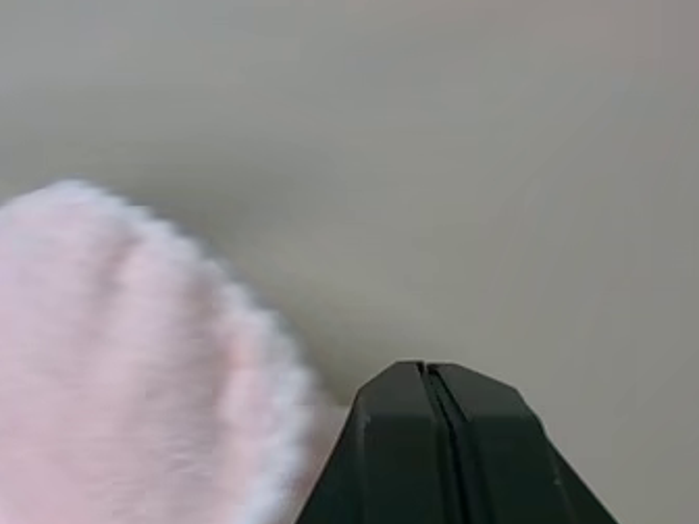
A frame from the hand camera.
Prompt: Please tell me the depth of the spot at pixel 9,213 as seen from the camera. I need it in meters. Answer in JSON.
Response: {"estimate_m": 0.207}

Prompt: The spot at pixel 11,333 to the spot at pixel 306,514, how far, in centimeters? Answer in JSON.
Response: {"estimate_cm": 14.4}

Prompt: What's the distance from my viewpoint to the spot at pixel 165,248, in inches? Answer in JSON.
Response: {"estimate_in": 7.3}

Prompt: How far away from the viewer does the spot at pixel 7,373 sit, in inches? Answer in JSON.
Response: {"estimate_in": 7.3}

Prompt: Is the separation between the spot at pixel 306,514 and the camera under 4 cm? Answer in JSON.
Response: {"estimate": false}

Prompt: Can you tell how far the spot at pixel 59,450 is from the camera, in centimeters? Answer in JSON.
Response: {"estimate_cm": 17.5}

